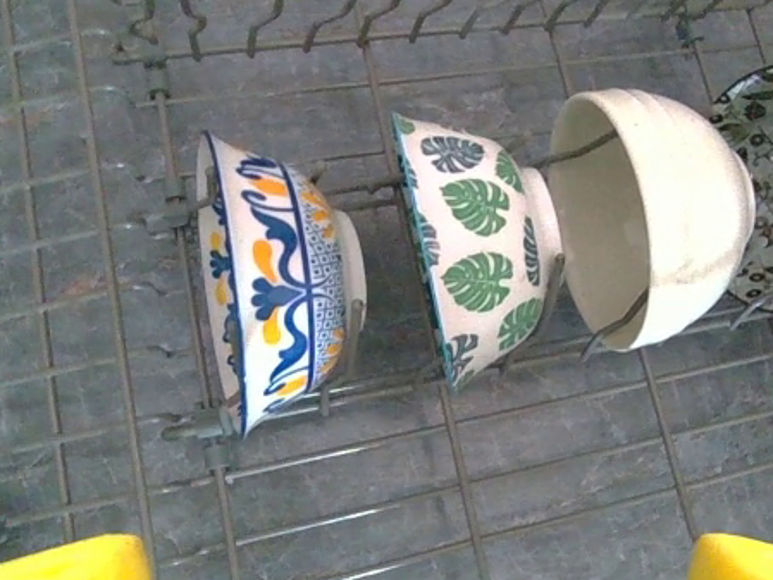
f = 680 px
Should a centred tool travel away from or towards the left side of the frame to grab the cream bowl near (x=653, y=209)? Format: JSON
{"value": "away from"}
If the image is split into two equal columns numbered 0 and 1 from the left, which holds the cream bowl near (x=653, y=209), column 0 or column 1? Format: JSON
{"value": "column 1"}
